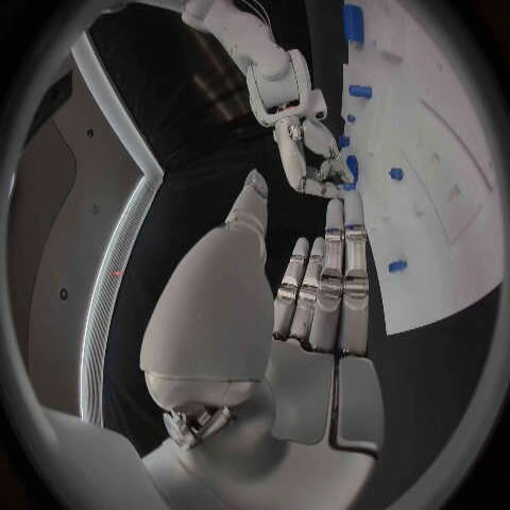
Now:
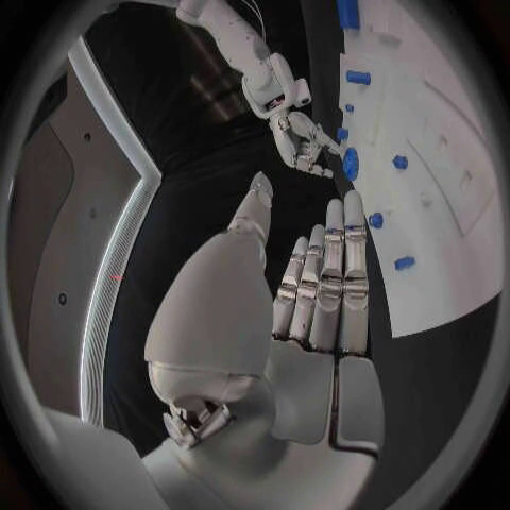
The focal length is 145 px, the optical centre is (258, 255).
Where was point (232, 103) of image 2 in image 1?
[235, 103]
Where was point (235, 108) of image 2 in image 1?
[238, 109]
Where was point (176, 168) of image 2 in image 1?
[178, 166]
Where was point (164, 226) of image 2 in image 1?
[165, 224]
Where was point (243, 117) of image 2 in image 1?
[246, 117]
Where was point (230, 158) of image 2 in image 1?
[231, 159]
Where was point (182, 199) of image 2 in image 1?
[183, 197]
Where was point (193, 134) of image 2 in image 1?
[195, 133]
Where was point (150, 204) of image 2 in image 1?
[151, 202]
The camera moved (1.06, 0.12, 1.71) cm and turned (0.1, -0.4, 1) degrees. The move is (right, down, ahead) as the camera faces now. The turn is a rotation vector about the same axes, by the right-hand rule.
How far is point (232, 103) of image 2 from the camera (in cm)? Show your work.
Same point in image 1: (235, 103)
Lens distortion: too large to triangulate
Depth by eye: about 104.6 cm
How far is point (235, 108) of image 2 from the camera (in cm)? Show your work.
Same point in image 1: (238, 109)
Lens distortion: too large to triangulate
Depth by eye: about 108.3 cm
